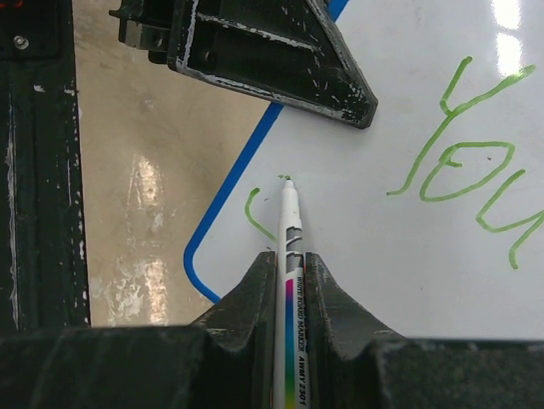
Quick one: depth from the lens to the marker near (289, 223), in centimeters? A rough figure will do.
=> ~15 cm
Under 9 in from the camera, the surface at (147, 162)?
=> nope
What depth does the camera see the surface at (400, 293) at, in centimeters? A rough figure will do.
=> ~18 cm
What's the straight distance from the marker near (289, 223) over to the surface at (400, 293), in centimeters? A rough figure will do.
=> ~7 cm
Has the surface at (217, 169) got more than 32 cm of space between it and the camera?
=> yep
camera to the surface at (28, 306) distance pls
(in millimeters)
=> ~381 mm
